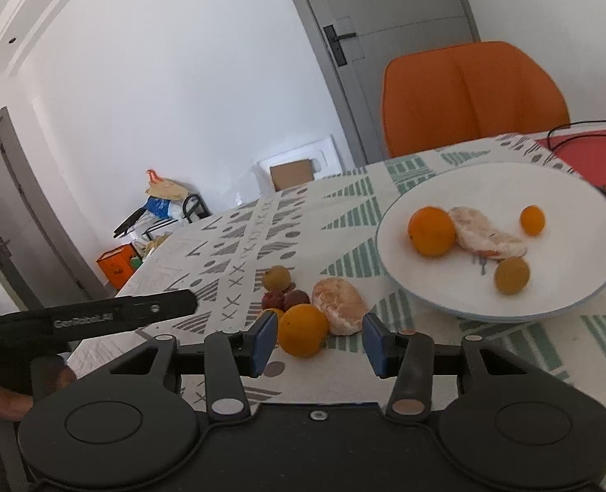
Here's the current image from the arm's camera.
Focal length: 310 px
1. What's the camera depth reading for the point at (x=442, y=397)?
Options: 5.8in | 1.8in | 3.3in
5.8in
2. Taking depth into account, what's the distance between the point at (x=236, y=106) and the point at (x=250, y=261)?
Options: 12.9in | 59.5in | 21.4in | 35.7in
59.5in
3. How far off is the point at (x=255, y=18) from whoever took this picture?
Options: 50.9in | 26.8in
50.9in
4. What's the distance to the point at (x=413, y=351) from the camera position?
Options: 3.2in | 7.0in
3.2in
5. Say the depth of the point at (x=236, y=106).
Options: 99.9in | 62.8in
62.8in
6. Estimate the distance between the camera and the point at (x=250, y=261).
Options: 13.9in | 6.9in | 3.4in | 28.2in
13.9in
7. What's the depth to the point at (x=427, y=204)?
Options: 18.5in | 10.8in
10.8in
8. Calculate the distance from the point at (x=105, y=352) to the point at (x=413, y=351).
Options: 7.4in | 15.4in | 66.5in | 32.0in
15.4in
